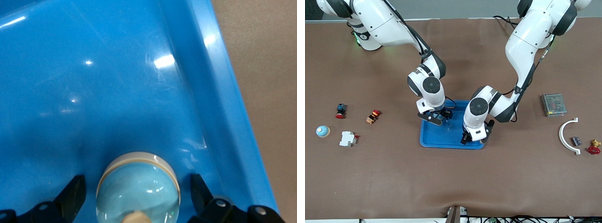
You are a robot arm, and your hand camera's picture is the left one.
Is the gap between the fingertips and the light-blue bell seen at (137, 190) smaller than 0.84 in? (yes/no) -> no
